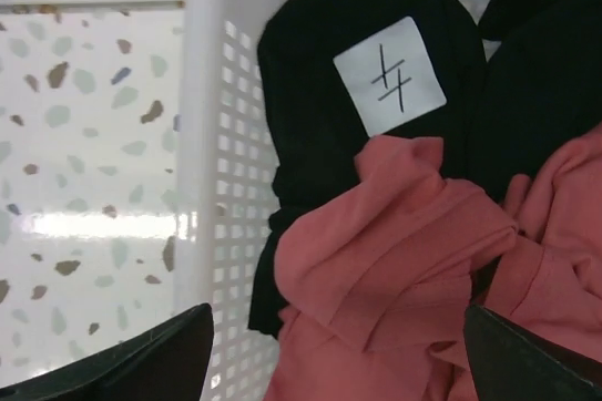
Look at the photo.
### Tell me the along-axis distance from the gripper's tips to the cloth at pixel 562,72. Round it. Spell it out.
Fourteen centimetres

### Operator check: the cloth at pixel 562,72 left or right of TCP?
Right

